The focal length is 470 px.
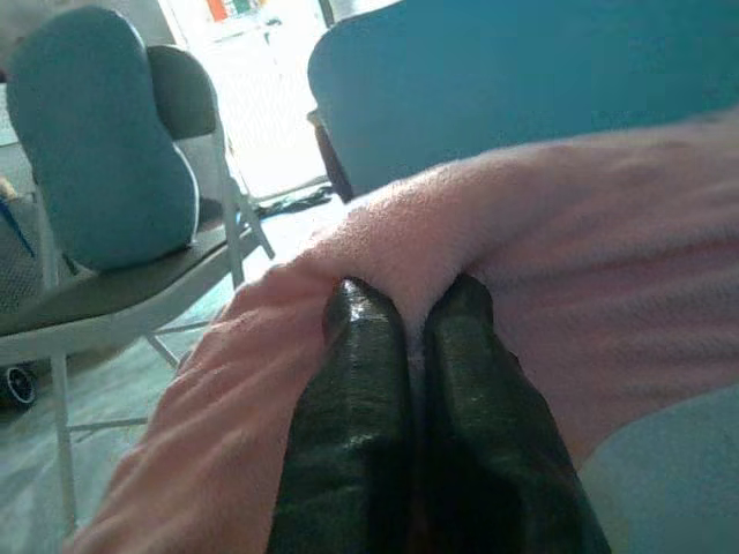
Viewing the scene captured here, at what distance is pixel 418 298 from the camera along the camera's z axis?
0.266 feet

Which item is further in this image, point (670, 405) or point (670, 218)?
point (670, 218)

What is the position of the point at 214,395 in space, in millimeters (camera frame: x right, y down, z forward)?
(-39, 28, 112)

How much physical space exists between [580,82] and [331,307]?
1.174 ft

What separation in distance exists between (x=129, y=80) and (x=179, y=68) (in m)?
0.08

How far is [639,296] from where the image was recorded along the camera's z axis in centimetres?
9.9

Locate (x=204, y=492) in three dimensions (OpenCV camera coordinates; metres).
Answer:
(-0.032, 0.040, 0.087)

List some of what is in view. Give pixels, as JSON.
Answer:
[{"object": "blue-grey cushion", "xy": [97, 156]}]

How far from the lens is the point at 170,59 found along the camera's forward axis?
0.82 m

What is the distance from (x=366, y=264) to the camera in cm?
9.0

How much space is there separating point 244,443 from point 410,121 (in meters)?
0.33

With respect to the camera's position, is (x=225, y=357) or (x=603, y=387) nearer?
(x=603, y=387)

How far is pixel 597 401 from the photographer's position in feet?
0.30

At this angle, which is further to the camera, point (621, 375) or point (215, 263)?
point (215, 263)

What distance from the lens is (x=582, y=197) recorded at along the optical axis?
0.364 feet

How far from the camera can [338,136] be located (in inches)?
15.16

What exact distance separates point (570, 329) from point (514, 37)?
330mm

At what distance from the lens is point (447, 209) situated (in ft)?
0.31
